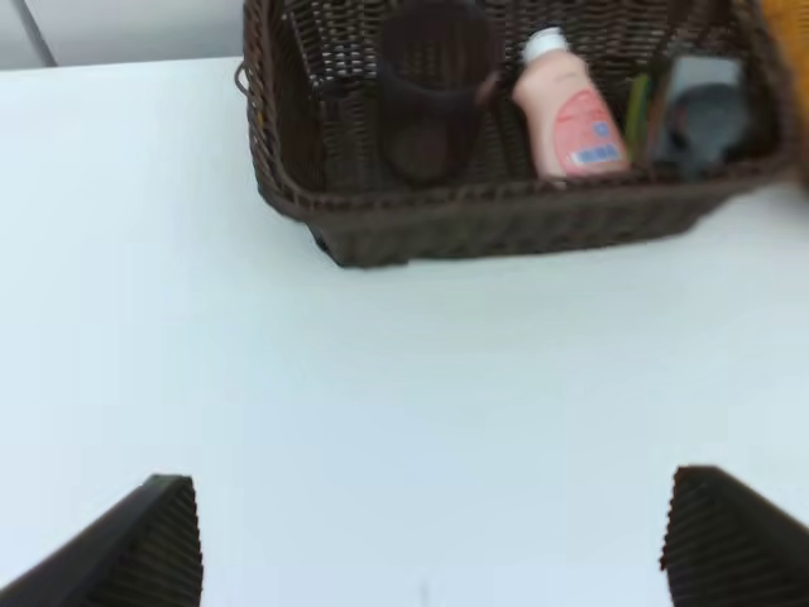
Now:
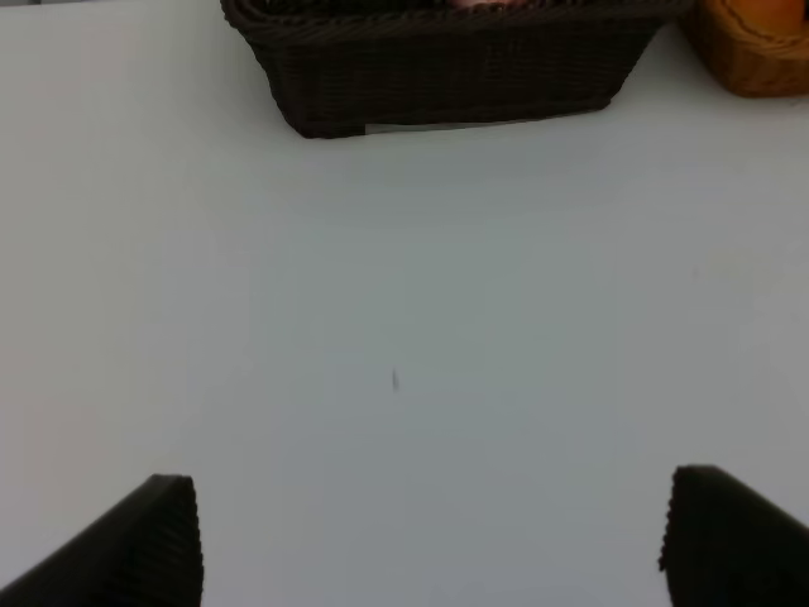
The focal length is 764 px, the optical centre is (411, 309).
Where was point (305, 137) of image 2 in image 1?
[341, 265]
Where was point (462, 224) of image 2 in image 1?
[511, 392]
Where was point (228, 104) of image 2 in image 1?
[261, 220]
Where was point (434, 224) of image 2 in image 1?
[481, 391]
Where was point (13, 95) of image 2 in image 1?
[27, 206]
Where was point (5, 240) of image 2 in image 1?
[27, 408]
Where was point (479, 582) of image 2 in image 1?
out of view
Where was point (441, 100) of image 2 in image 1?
[496, 242]
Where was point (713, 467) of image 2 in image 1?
on the gripper
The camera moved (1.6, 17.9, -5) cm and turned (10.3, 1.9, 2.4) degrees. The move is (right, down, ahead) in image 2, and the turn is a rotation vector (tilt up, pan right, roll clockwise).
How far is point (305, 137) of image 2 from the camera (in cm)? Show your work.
Match in image 1: (341, 265)
Lens distortion: small
Corrected for the turn = (341, 265) rotated by (-10.3, -1.9, -2.4) degrees = (316, 406)
Parallax in y = 406 − 137 = 269 px
Pixels from centre = 406 − 309 = 97 px
Depth = (focal length × move down − pixels from centre × move ahead) ÷ parallax = (764 × 17.9 − 97 × (-5)) ÷ 269 = (13675.6 − (-485)) ÷ 269 = 14160.6 ÷ 269 = 52.6 cm
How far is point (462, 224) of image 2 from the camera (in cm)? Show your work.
Match in image 1: (511, 392)
Lens distortion: small
Corrected for the turn = (511, 392) rotated by (-10.3, -1.9, -2.4) degrees = (495, 531)
Parallax in y = 531 − 224 = 307 px
Pixels from centre = 531 − 309 = 222 px
Depth = (focal length × move down − pixels from centre × move ahead) ÷ parallax = (764 × 17.9 − 222 × (-5)) ÷ 307 = (13675.6 − (-1110)) ÷ 307 = 14785.6 ÷ 307 = 48.2 cm
